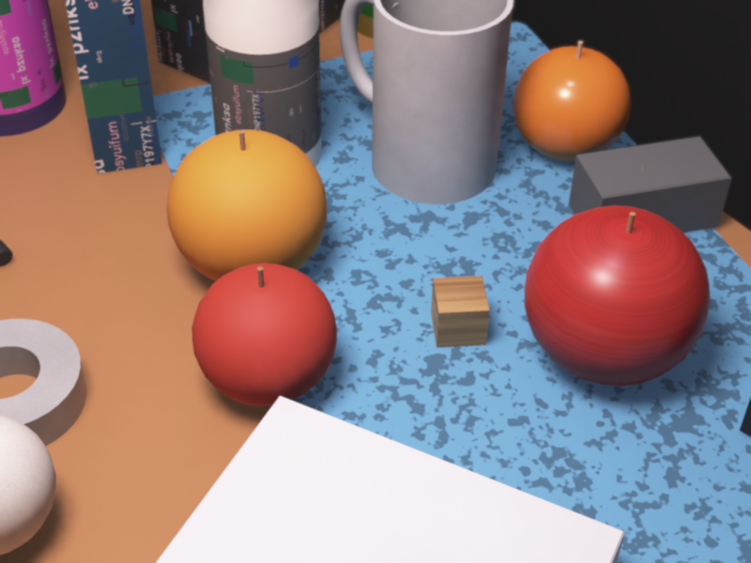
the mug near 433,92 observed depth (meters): 0.607
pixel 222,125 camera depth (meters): 0.652
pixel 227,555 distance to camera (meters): 0.461
